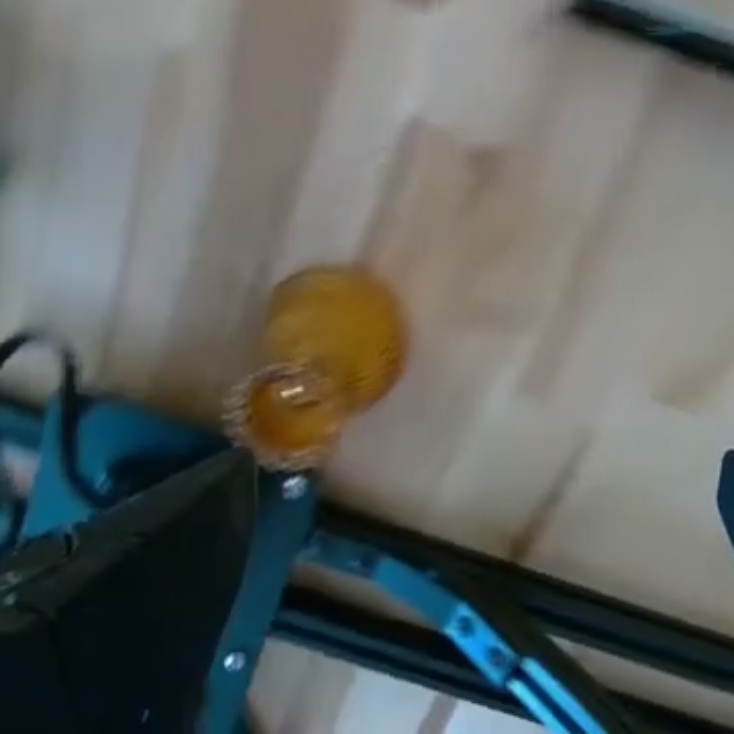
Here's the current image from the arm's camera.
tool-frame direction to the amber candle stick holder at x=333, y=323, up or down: Down.
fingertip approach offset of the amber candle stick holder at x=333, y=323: 0.17 m.
